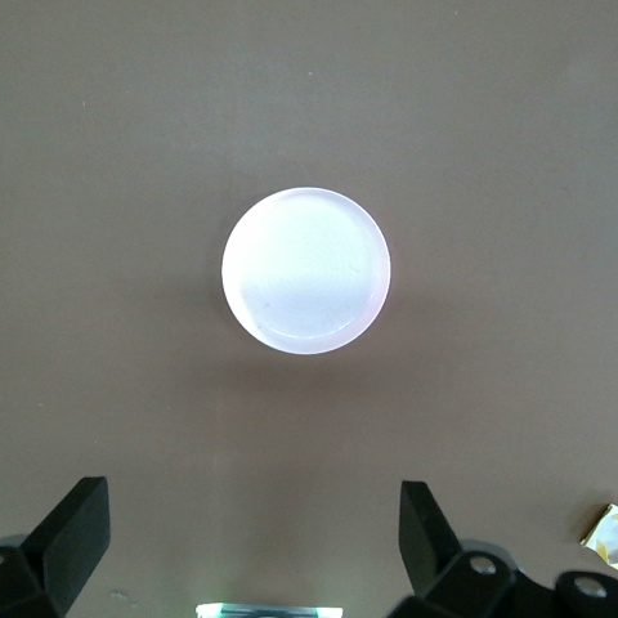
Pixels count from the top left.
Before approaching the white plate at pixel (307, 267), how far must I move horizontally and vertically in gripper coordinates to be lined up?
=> right by 0.032m, then up by 0.063m
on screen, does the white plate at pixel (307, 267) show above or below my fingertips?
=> above
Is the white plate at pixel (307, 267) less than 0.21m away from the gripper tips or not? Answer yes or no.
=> no
